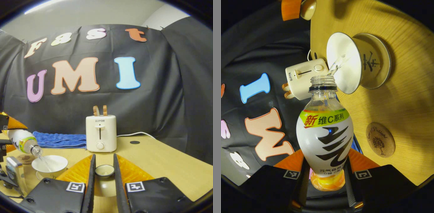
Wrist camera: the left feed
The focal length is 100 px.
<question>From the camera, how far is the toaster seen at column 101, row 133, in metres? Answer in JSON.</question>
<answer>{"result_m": 0.419}</answer>
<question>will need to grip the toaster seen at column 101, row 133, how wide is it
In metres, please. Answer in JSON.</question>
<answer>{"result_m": 0.133}</answer>
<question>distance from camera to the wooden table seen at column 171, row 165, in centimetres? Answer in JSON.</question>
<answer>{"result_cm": 24.6}</answer>
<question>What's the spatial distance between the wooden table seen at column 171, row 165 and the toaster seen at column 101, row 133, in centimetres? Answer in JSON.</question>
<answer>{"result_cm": 31.5}</answer>
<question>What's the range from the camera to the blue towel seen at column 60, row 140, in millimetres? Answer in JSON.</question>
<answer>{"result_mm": 516}</answer>
